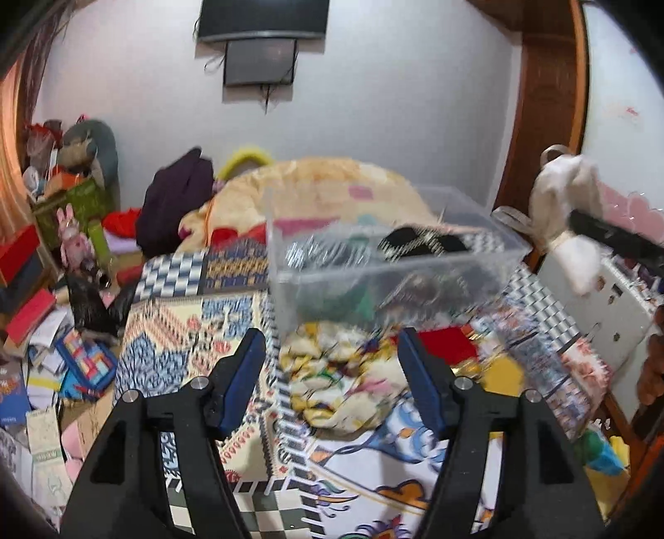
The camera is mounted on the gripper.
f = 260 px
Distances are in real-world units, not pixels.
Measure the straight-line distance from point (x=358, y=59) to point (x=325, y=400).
~1.727 m

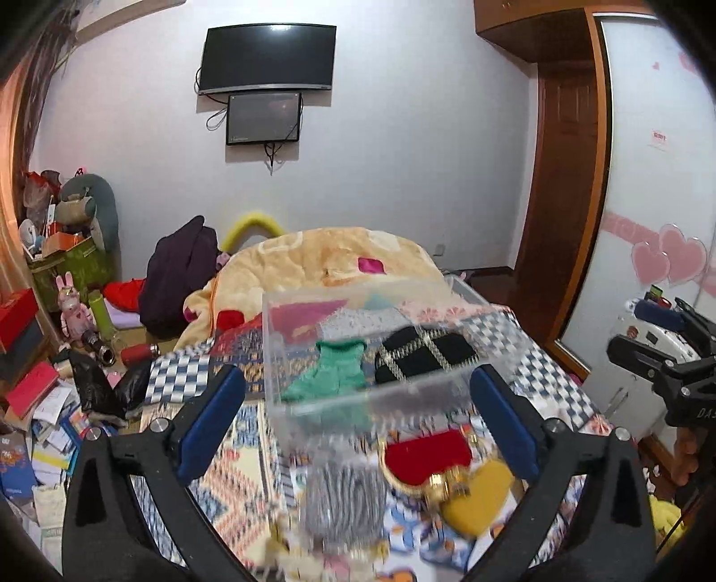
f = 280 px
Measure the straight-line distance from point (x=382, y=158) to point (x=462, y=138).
~0.647 m

